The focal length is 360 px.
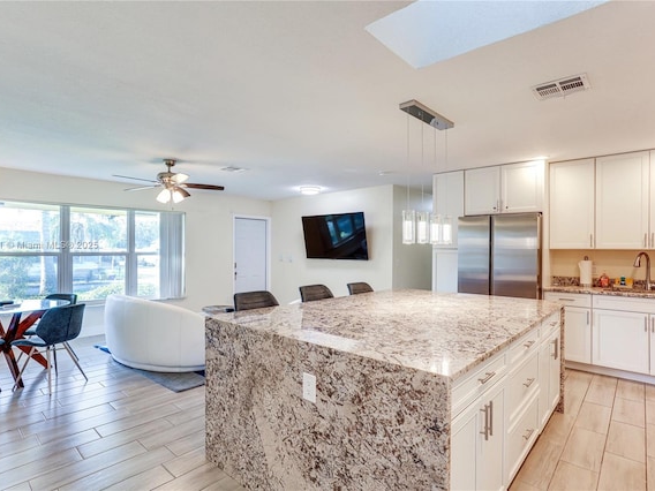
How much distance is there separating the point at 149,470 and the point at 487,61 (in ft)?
10.3

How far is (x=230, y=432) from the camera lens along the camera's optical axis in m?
2.18

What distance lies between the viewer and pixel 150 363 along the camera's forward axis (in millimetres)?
3892

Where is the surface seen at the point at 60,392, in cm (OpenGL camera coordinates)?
(-252, -139, -335)

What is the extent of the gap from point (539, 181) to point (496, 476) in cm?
350

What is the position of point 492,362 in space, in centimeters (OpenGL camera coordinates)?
(81, -57, -179)

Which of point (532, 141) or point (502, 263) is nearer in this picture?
point (532, 141)

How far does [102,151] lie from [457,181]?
4.32 m

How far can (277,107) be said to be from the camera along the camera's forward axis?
8.86 ft

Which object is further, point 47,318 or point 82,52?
point 47,318

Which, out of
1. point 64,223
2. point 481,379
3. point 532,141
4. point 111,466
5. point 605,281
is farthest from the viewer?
point 64,223

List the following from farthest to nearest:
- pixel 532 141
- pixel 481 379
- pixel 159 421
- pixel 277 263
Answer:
pixel 277 263 → pixel 532 141 → pixel 159 421 → pixel 481 379

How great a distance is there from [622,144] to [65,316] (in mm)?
5741

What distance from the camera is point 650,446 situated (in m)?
2.58

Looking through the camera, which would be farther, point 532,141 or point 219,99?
point 532,141

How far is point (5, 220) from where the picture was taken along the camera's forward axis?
15.9ft

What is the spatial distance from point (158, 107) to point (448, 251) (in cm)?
395

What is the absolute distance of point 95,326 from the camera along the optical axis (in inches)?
218

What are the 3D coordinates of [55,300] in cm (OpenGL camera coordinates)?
(-333, -67, -435)

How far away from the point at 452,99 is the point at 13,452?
381 cm

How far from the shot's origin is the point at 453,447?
140cm

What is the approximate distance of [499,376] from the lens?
1868mm

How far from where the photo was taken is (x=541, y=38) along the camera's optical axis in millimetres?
1804
